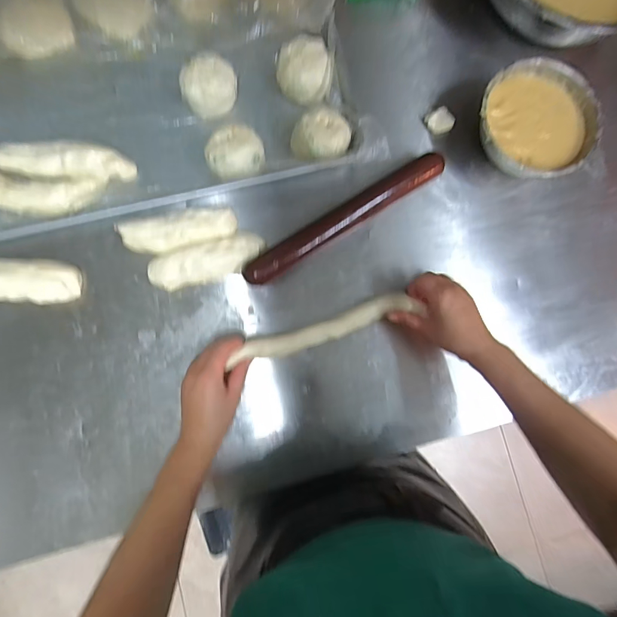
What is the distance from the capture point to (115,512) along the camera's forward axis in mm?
487

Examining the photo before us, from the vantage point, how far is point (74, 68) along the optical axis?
1.815 feet

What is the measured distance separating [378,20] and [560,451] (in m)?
0.675

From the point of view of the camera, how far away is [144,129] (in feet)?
1.832

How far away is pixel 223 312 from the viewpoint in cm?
53.9

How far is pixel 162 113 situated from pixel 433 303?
472mm

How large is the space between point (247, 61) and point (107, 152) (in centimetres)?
25.3

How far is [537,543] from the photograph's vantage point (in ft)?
4.413

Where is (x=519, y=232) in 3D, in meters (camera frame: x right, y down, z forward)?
(0.332, -0.119, 0.602)

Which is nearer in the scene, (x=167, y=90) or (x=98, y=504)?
(x=98, y=504)

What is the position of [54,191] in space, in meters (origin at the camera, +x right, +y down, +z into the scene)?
(-0.336, -0.155, 0.507)

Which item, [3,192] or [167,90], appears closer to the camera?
[3,192]

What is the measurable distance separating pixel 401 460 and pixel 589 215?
49.1 centimetres

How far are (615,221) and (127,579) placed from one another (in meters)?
0.791

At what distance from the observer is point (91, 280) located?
20.75 inches

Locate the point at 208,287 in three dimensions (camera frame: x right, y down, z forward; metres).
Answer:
(-0.140, -0.030, 0.538)

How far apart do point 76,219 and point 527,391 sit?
0.593 m

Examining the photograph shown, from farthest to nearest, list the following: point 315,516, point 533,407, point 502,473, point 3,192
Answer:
1. point 502,473
2. point 3,192
3. point 315,516
4. point 533,407

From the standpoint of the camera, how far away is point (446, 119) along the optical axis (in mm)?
585

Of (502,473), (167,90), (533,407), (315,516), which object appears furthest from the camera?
(502,473)

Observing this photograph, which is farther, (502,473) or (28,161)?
(502,473)

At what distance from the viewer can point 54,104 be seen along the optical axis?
0.547 meters

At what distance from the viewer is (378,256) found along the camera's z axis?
56.2cm
